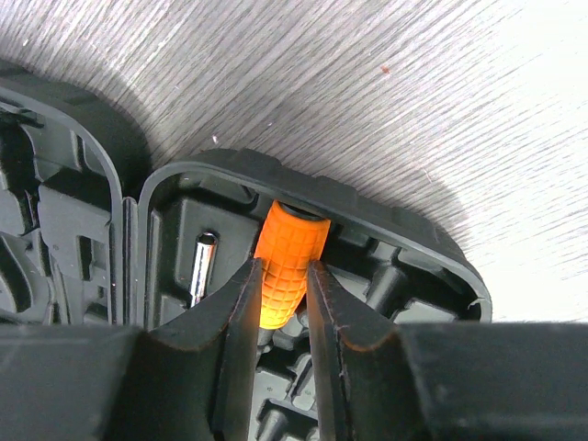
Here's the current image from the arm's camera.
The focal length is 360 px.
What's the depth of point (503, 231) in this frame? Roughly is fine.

~15 cm

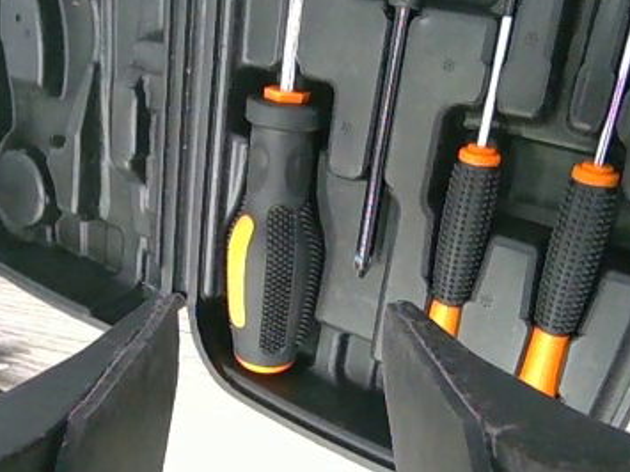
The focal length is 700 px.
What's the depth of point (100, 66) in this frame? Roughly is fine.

~27 cm

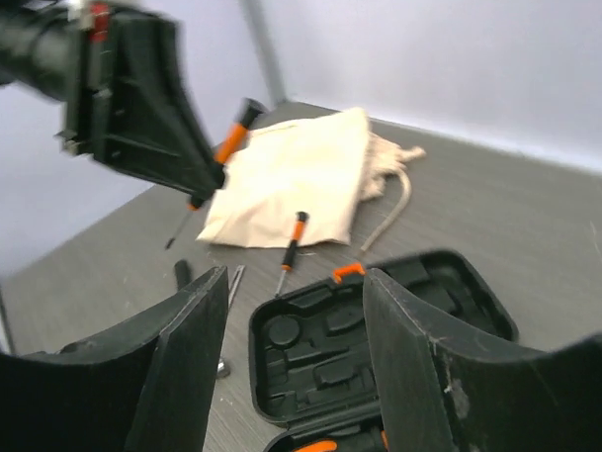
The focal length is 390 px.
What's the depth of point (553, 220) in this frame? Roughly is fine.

~47 cm

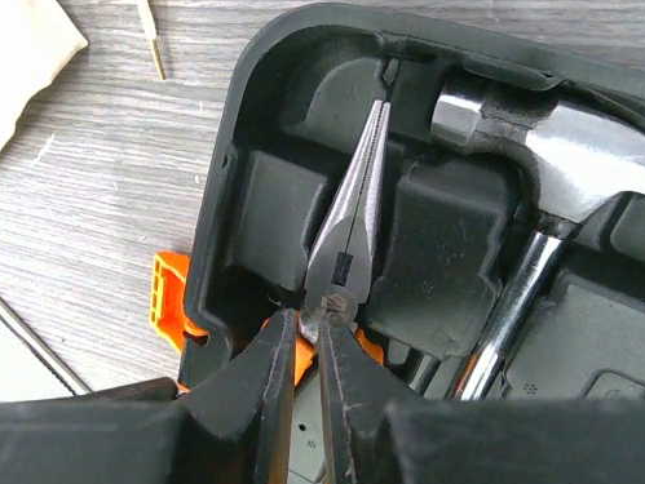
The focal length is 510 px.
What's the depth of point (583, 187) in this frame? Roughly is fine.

~12 cm

